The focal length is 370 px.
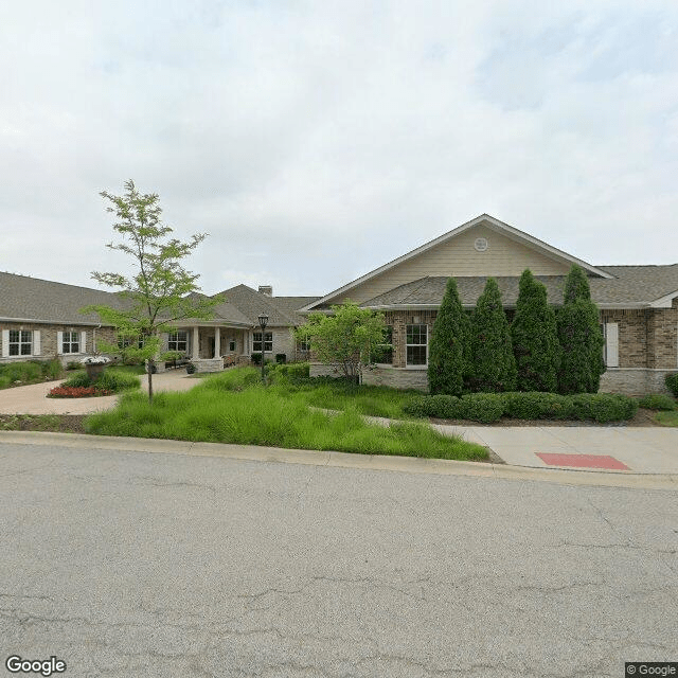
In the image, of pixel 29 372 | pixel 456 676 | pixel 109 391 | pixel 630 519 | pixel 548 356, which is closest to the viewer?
pixel 456 676

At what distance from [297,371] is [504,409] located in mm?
10394

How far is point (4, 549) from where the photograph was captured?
3.54 meters

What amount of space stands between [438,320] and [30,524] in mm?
10363

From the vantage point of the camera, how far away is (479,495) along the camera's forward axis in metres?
5.03

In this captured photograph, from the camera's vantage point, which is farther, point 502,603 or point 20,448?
point 20,448

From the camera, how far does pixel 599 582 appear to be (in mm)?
3176

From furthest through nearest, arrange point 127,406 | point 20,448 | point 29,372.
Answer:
point 29,372
point 127,406
point 20,448

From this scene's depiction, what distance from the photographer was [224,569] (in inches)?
129

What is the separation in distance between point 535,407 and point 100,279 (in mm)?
11478

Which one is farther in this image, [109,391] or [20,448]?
[109,391]

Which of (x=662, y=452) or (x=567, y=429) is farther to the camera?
(x=567, y=429)

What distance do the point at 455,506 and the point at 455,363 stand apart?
7.03m

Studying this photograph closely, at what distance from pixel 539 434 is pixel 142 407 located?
29.7ft

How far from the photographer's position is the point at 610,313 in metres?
14.1

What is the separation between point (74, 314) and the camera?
2262 cm

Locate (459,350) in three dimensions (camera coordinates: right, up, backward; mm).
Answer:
(3713, -343, -11297)

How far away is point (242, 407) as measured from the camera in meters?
8.08

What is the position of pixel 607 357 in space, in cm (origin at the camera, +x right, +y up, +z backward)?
(1033, -71, -1408)

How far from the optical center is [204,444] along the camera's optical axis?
23.5 feet

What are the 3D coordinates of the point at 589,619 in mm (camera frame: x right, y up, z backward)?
(1877, -2099, -2740)

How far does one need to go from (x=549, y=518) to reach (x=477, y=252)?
47.2ft

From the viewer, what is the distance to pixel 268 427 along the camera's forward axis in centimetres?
737
